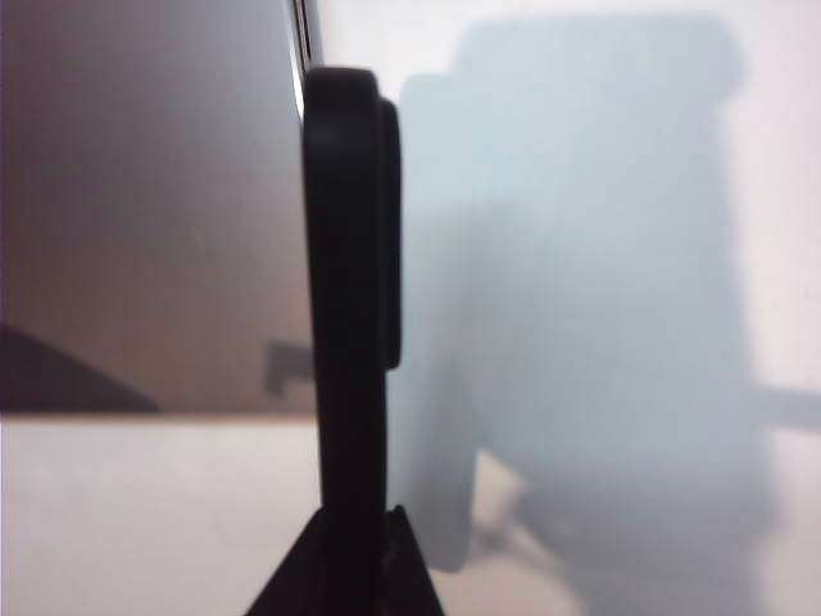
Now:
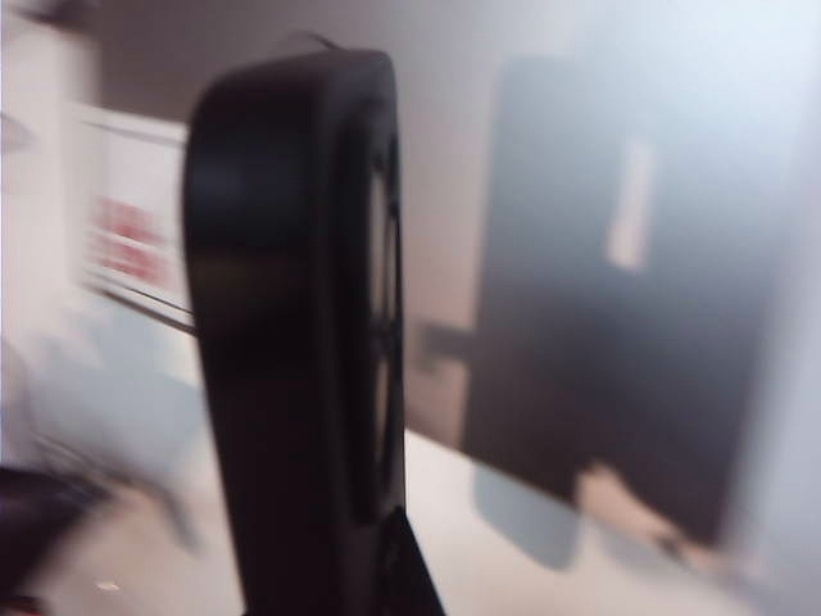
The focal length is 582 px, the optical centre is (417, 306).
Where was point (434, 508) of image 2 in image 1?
[155, 485]
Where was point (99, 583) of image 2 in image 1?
out of view
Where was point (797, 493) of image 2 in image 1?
hidden
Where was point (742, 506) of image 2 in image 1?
hidden
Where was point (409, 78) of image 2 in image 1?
out of view
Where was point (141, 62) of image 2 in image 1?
out of view
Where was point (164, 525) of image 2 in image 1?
out of view
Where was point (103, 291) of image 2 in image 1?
out of view
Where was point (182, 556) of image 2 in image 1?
out of view
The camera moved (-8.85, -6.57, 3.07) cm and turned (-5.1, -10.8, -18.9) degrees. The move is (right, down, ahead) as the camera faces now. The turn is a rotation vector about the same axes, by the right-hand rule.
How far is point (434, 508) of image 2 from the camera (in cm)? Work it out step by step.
Same point in image 1: (155, 485)
Lens distortion: small
Corrected for the turn = (155, 485) rotated by (5.1, 10.8, 18.9) degrees = (248, 351)
Disparity in x = 248 - 434 = -186 px
Pixels from centre = 248 - 417 = -169 px
Depth = (focal length * move right - pixels from centre * move ahead) / disparity = (582 * (-8.85) - (-169) * 3.07) / (-186) = (-5150.7 - (-518.83)) / (-186) = -4631.87 / (-186) = 24.9 cm
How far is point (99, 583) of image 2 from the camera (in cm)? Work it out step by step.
Same point in image 1: out of view, so can't triangulate
Depth by eye: about 40.5 cm
